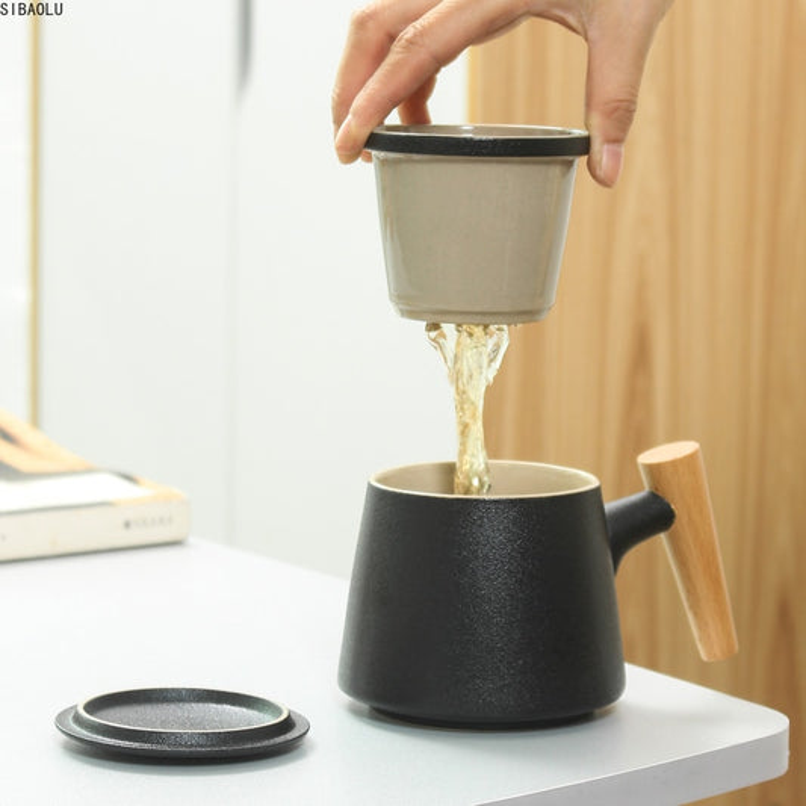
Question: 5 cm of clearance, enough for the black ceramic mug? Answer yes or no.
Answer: no

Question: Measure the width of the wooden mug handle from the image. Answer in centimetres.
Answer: around 2 cm

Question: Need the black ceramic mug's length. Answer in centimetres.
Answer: around 13 cm

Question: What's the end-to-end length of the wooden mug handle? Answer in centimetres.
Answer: around 8 cm

